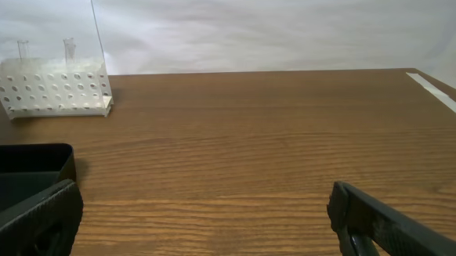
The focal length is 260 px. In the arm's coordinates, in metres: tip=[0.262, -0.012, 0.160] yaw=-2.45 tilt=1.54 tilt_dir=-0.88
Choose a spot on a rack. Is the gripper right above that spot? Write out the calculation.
Rack: at (53, 91)
Where the gripper would land: below the image
Offset right in the image: about -0.270 m
Offset up in the image: about 0.334 m
Image right, in the arm's axes = (cos(yaw), sin(yaw)) = (cos(-2.45), sin(-2.45)) = (-0.770, -0.638)
Image up, in the arm's axes = (-sin(yaw), cos(yaw)) = (0.638, -0.770)
Move = offset right * image right + offset up * image up = -0.270 * (-0.770, -0.638) + 0.334 * (0.638, -0.770) = (0.421, -0.085) m
Goal = tip + move = (0.262, -0.012) + (0.421, -0.085) = (0.683, -0.097) m
Length of the move = sqrt(0.421^2 + (-0.085)^2) = 0.429 m
Lined up (within 0.02 m)? 0.429 >= 0.02, so no
